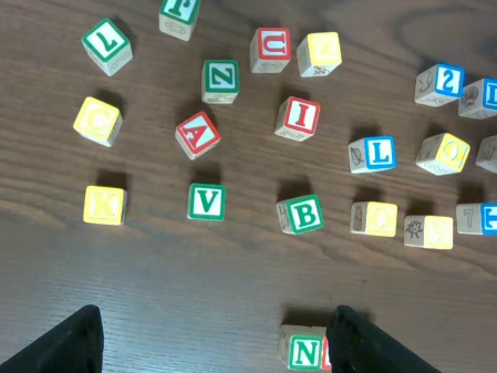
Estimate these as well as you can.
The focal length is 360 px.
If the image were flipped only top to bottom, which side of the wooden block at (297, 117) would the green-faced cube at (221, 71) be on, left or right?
left
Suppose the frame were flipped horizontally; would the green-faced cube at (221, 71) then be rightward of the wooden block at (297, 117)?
yes
